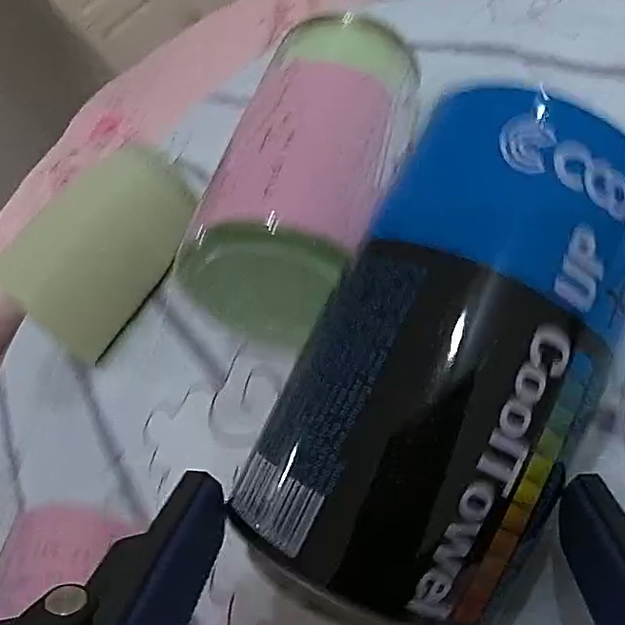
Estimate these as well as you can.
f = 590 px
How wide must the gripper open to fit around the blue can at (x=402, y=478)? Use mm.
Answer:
About 56 millimetres.
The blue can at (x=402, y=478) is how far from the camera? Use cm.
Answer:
About 10 centimetres.
